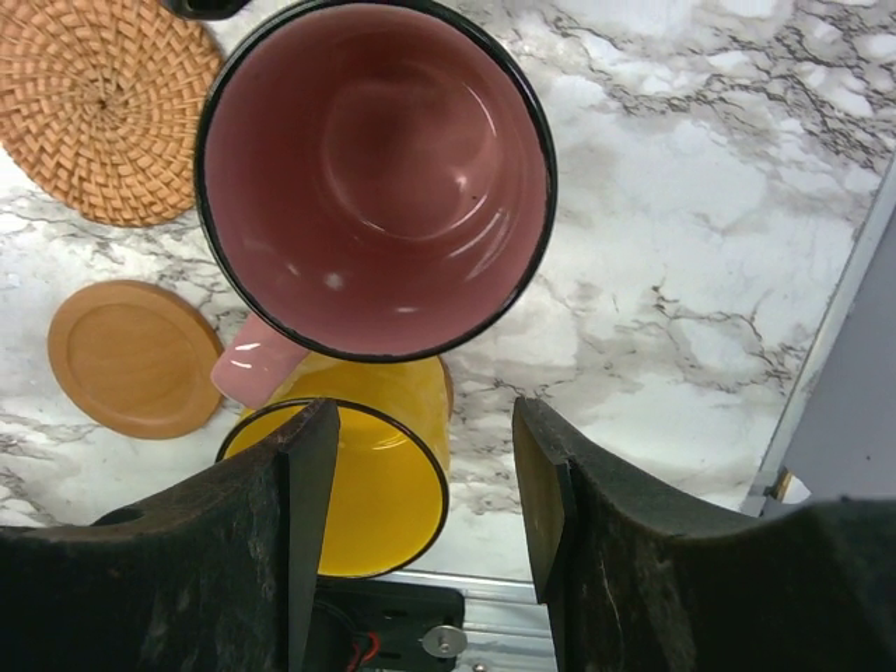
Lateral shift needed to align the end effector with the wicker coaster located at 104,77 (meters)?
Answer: Maybe 0.137m left.
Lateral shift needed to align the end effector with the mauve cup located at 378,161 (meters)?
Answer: Maybe 0.021m left.
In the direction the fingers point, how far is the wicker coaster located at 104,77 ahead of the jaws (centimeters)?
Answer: Around 15.2cm to go.
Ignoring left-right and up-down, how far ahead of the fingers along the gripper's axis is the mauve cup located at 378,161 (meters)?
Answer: Around 0.124m forward.
